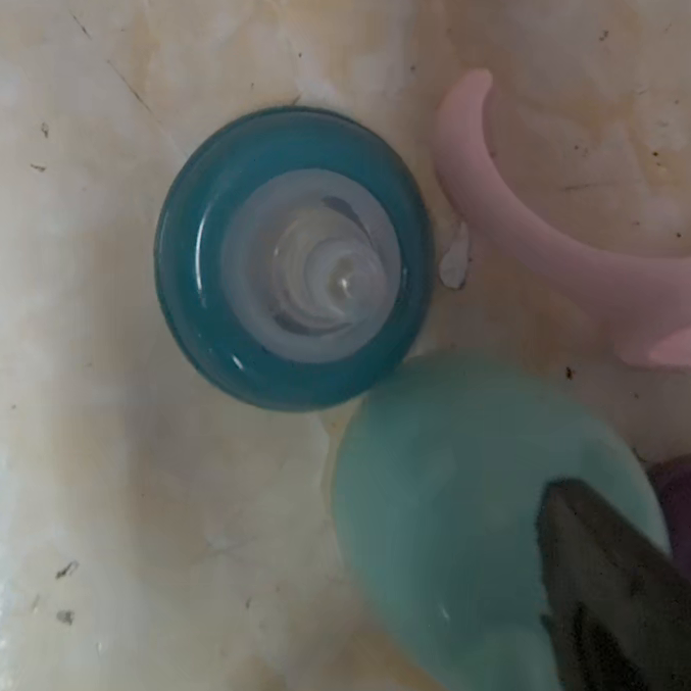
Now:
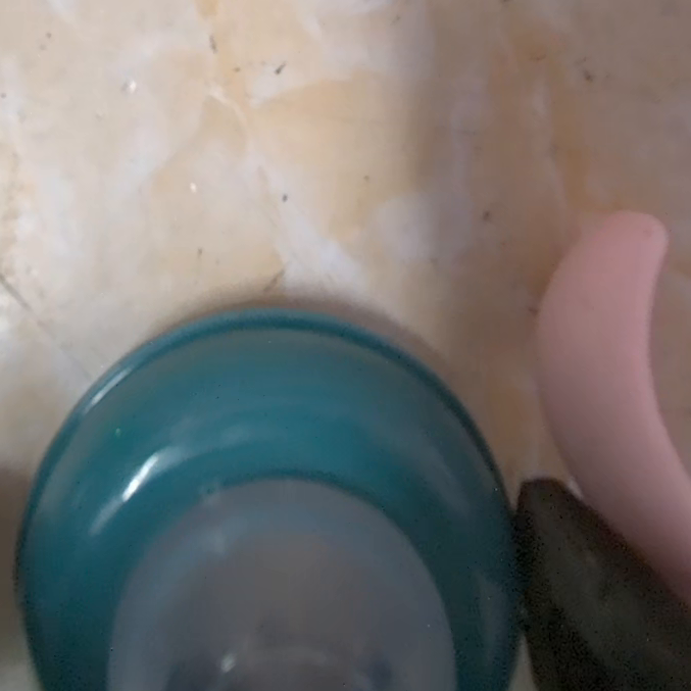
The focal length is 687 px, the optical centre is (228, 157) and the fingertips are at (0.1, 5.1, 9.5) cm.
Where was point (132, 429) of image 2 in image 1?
[218, 165]
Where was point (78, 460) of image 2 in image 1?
[184, 194]
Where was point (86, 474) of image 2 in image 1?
[191, 197]
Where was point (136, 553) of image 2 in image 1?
[235, 211]
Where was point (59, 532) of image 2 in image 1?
[178, 235]
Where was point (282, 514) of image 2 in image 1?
[307, 183]
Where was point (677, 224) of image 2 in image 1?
[512, 75]
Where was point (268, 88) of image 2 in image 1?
out of view
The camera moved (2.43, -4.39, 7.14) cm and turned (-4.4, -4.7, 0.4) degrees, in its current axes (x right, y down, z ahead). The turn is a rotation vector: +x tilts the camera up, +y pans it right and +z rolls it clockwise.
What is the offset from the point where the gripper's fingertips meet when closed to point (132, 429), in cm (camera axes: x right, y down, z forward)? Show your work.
In image 1: (218, 165)
Lens distortion: small
Without the rotation = (218, 165) rotated by (4.4, 4.7, -0.4) degrees = (274, 112)
Parallax in y = 112 - 429 = -317 px
Pixels from centre = 112 - 157 = -45 px
Depth = (focal length * move down - pixels from centre * move ahead) / parallax = (687 * (-4.39) - (-45) * 7.14) / (-317) = (-3015.93 - (-321.3)) / (-317) = -2694.63 / (-317) = 8.5 cm
Right of the camera ~ -1.2 cm
Down from the camera ~ 3.1 cm
Offset = (right, down, depth) - fingertips = (-1.2, 3.1, 8.5) - (0.1, 5.1, 9.5) = (-1.3, -2.0, -1.0) cm
Between the fingers? no
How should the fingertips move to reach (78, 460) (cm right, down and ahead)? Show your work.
In image 1: (184, 194)
Lens distortion: small
Without the rotation = (184, 194) rotated by (4.4, 4.7, -0.4) degrees = (241, 141)
Parallax in y = 141 - 460 = -319 px
Pixels from centre = 141 - 157 = -16 px
Depth = (focal length * move down - pixels from centre * move ahead) / parallax = (687 * (-4.39) - (-16) * 7.14) / (-319) = (-3015.93 - (-114.24)) / (-319) = -2901.69 / (-319) = 9.1 cm
Right of the camera ~ -2.0 cm
Down from the camera ~ 3.8 cm
Offset = (right, down, depth) - fingertips = (-2.0, 3.8, 9.1) - (0.1, 5.1, 9.5) = (-2.1, -1.3, -0.4) cm
Between the fingers? maybe
